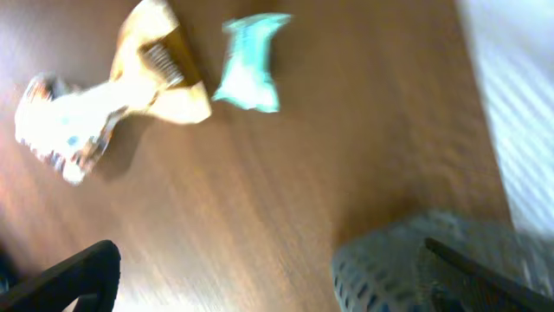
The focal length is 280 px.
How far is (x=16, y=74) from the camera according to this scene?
13.09 inches

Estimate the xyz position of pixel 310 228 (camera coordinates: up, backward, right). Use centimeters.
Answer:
(-11.1, -43.8, 5.1)

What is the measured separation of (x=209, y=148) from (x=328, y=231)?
8.83 inches

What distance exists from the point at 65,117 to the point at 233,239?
261mm

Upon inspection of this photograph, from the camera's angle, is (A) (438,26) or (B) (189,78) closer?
(B) (189,78)

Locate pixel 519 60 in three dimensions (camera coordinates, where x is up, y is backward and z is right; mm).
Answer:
(139, -402, 350)

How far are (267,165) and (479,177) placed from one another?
0.379m

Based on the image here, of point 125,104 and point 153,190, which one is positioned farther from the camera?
point 153,190

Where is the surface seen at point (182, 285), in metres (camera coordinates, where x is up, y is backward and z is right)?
(-0.189, -0.410, -0.140)

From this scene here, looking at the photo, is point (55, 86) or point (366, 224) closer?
point (55, 86)

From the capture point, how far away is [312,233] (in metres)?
0.440

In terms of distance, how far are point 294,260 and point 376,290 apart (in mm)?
154

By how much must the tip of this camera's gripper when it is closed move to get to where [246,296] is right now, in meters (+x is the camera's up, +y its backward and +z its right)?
(-0.182, -0.337, -0.048)

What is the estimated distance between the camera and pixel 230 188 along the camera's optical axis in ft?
1.327

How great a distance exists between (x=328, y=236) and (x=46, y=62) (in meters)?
0.447

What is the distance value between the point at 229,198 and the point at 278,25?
23.9 centimetres

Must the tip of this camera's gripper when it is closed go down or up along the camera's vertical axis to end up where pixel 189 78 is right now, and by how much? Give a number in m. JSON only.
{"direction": "up", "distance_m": 0.130}

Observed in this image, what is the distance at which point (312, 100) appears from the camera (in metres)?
0.411

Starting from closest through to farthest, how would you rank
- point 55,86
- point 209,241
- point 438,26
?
point 55,86, point 209,241, point 438,26

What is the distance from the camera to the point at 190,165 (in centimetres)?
38.8

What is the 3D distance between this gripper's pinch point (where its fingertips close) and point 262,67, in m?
0.285

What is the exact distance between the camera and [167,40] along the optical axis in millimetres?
342

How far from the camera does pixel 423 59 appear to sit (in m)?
0.438

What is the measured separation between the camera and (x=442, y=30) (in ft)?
1.440

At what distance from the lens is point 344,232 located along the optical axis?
451 millimetres

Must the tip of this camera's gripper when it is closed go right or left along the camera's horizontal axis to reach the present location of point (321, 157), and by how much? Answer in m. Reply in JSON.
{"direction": "right", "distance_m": 0.067}

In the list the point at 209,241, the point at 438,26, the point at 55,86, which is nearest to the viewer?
the point at 55,86
